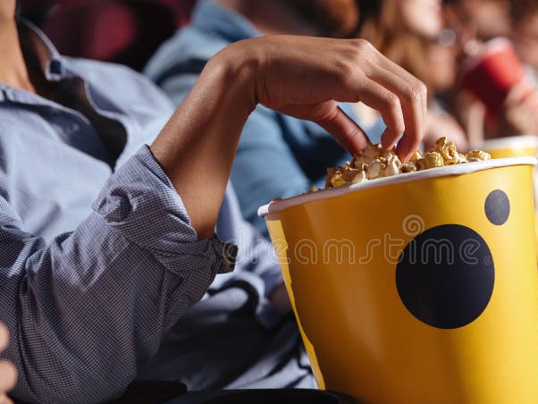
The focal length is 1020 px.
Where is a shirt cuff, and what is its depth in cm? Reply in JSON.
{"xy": [159, 218], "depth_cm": 68.6}
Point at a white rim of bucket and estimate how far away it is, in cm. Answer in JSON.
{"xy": [395, 180], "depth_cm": 68.3}
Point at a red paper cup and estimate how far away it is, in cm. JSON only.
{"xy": [494, 73], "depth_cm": 134.2}
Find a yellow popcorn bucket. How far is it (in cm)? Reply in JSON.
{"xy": [420, 306], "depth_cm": 70.2}
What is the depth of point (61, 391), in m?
0.710
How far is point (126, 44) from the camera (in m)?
1.286
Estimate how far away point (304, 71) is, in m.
0.716
